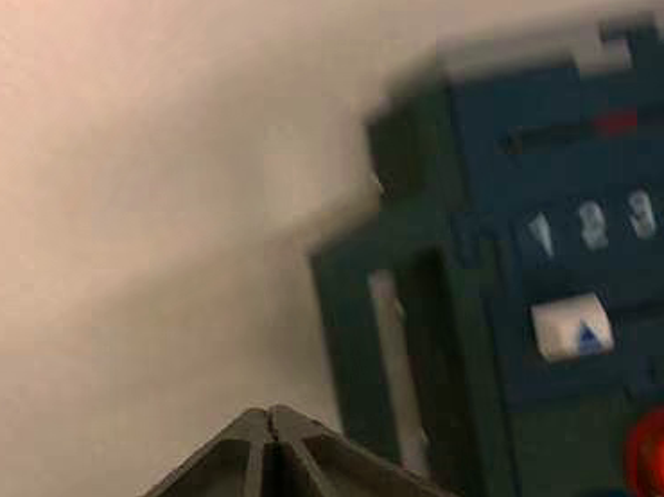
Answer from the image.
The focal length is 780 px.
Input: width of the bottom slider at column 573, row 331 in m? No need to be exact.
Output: 0.02
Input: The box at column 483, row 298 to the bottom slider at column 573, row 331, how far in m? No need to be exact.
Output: 0.03
